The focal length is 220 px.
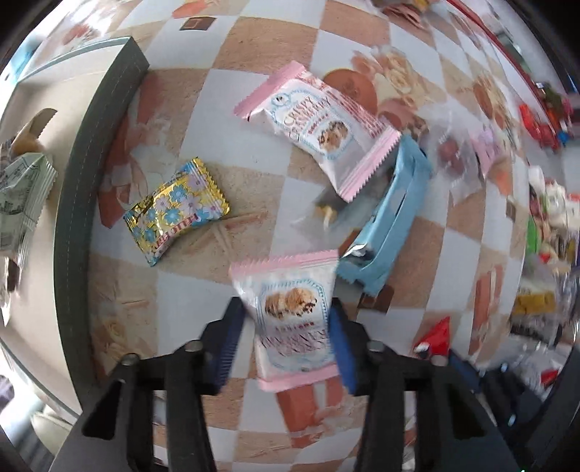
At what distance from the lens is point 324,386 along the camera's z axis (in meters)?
0.140

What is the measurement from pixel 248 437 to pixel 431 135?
28.7 centimetres

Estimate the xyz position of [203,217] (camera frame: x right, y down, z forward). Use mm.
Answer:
(-41, -15, 107)

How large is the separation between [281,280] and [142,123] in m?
0.128

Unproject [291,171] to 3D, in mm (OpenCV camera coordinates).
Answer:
(4, -42, 118)

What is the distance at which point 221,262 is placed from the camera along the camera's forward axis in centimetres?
11.9

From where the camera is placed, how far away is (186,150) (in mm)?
109

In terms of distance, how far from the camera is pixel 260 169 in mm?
116

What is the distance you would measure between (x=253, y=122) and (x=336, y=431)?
0.829 ft

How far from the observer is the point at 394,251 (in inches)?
4.66

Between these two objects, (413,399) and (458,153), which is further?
(413,399)

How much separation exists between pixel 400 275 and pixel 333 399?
4.26 inches

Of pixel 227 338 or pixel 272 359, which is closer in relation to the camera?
pixel 227 338

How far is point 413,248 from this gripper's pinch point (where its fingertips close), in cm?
9.5

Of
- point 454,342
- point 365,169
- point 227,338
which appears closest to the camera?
point 227,338

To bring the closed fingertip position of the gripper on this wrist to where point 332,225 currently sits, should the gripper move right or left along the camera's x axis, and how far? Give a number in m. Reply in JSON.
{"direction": "right", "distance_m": 0.028}

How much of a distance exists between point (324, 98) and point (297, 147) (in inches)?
1.29

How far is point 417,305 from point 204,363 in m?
0.147

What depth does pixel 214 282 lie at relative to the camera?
0.120 m

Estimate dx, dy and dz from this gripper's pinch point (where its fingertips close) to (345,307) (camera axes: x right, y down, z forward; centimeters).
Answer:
(3.8, 0.3, 0.2)

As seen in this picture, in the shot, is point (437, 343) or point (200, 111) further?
point (437, 343)

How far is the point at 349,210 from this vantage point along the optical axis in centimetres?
12.5

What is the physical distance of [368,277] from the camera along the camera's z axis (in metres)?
0.120

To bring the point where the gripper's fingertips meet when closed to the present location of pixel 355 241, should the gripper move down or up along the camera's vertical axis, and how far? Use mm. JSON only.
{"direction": "up", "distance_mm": 38}

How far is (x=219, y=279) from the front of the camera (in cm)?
12.0

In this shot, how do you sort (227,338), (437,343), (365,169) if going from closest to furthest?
(227,338), (365,169), (437,343)

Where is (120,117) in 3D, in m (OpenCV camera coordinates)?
(-0.105, -0.083, 0.095)
